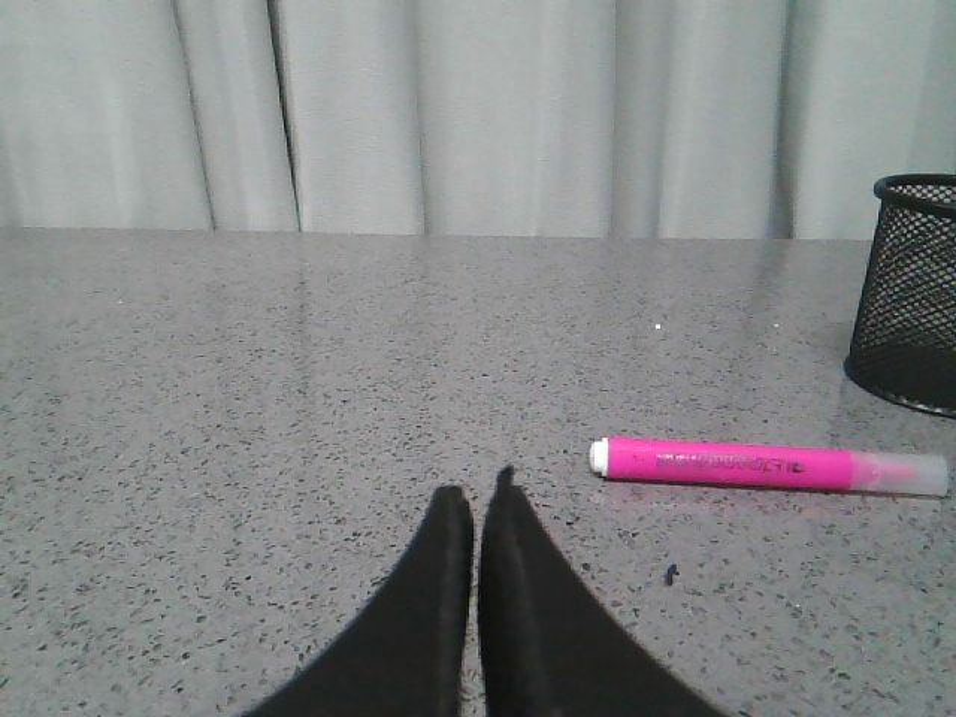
Q: Is it a move to the right to line the TCP up with the pen @ [770, 468]? Yes or no?
A: yes
Q: Forward distance along the gripper's axis, fingertips to the bin @ [907, 292]?
A: 22.4 centimeters
Q: How far left or right should I steer the arm to line up with the bin @ [907, 292]?
A: right: 19.9 centimeters
Q: How much farther forward along the gripper's axis is the pen @ [770, 468] than the fingertips?
A: 14.5 centimeters
